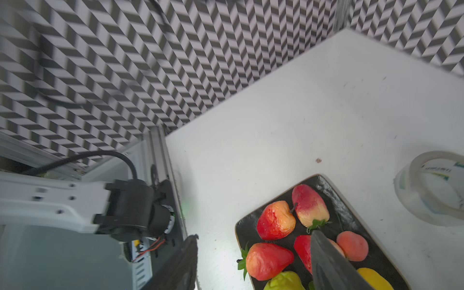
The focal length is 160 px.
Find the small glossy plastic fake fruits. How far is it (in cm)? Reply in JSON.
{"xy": [269, 260], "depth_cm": 23.9}
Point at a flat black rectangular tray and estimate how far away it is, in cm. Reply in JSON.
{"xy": [324, 182], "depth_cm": 31.5}
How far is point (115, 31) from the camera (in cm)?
34.7
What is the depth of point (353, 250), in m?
0.235
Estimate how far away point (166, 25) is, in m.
0.378
